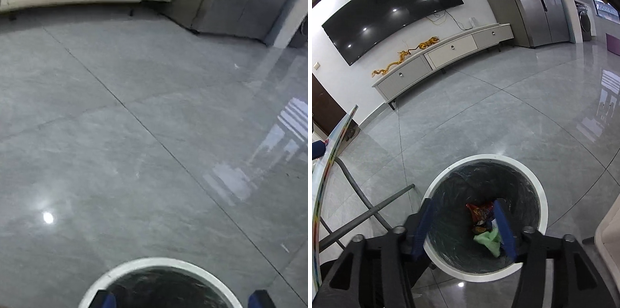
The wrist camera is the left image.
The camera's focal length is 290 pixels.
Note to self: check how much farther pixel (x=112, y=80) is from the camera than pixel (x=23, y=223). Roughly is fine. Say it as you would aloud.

Fifty-five centimetres

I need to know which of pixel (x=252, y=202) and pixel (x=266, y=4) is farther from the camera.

Pixel (x=266, y=4)

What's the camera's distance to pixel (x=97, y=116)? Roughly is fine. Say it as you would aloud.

One hundred centimetres

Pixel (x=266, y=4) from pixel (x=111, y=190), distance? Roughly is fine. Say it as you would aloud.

Two hundred eleven centimetres

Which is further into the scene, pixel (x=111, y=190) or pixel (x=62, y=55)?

Pixel (x=62, y=55)

